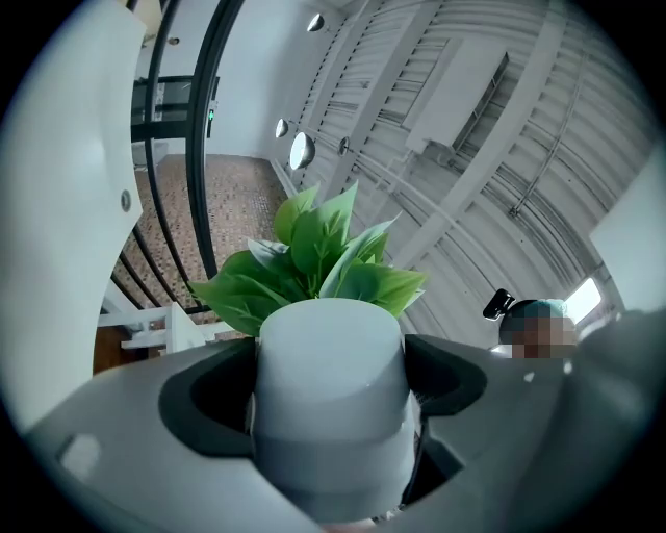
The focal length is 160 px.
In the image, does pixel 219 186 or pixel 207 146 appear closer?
pixel 219 186

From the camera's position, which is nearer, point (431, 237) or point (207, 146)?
point (431, 237)

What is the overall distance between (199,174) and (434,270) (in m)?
2.186

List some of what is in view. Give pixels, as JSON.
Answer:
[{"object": "pot", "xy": [327, 374]}, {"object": "leaves", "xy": [311, 260]}]

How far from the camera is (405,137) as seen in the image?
1.690 m

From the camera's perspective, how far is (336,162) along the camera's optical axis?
2.468m

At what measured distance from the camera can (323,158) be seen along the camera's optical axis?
335.7 cm

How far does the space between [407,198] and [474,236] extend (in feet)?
3.064

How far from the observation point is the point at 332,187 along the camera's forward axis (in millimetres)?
2788

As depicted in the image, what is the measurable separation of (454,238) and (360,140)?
2121mm

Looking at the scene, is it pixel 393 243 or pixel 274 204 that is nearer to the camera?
pixel 393 243

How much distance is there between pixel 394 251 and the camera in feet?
6.864

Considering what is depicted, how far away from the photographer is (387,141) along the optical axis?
6.325 feet

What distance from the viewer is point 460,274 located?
1.432 m

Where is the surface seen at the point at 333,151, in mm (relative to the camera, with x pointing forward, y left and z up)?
(3017, -36, 2436)

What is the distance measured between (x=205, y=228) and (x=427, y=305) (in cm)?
228.0

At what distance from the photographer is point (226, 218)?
2335 millimetres

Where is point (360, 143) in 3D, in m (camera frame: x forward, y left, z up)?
(2.258, -0.483, 2.022)
